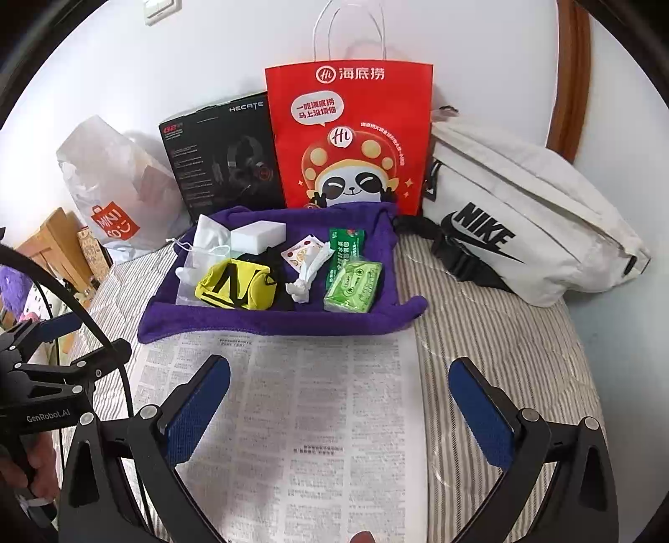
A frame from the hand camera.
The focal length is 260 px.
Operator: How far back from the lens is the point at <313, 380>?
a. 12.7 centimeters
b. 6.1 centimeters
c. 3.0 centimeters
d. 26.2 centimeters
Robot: d
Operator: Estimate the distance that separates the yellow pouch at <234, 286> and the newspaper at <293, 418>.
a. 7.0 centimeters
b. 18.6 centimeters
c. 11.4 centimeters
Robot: b
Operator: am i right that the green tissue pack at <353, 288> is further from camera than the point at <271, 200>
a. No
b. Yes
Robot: a
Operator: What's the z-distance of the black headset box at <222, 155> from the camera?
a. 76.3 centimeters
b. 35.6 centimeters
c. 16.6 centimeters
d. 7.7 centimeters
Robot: b
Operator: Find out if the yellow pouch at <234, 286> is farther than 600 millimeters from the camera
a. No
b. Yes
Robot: a
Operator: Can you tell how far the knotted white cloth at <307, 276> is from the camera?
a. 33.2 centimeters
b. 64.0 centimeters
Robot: a
